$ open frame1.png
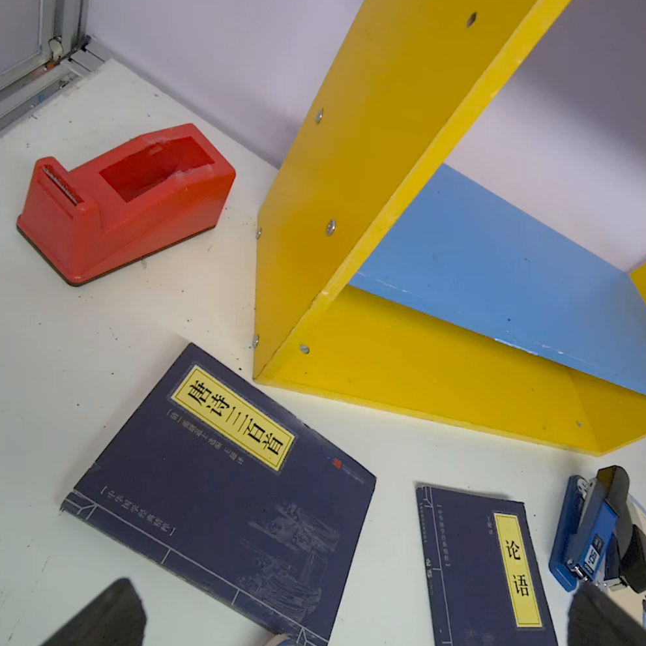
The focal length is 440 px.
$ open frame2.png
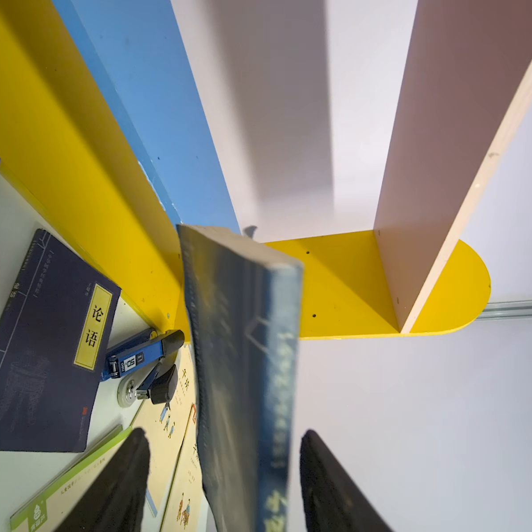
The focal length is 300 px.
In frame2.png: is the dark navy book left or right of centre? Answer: left
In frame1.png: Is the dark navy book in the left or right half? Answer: left
